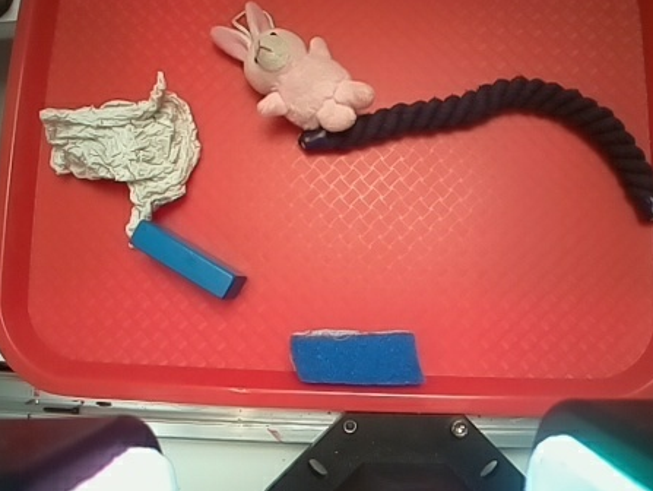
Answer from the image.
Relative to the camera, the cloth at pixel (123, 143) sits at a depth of 273 millimeters.
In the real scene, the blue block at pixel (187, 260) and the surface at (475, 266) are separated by 161 millimeters, point to point.
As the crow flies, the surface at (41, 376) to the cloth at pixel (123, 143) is 141 millimeters.
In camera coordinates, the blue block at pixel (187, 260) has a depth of 258 millimeters.
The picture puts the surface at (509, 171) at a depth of 282 millimeters.
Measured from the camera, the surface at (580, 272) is 273 millimeters away.
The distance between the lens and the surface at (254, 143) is 292 millimeters.
